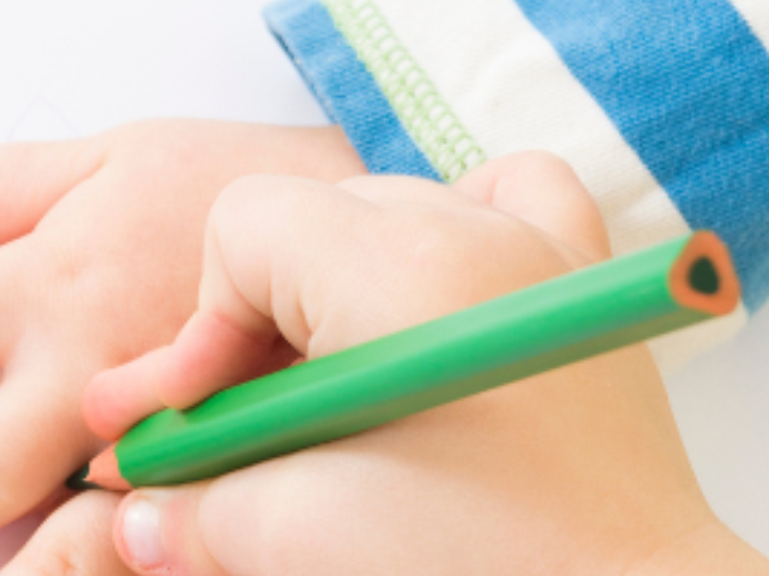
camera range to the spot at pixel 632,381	36 centimetres
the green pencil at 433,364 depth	31 centimetres
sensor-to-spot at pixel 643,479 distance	36 centimetres
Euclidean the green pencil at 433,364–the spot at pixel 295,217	6 centimetres
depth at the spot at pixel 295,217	35 centimetres
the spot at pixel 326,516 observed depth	35 centimetres
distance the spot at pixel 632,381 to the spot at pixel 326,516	6 centimetres
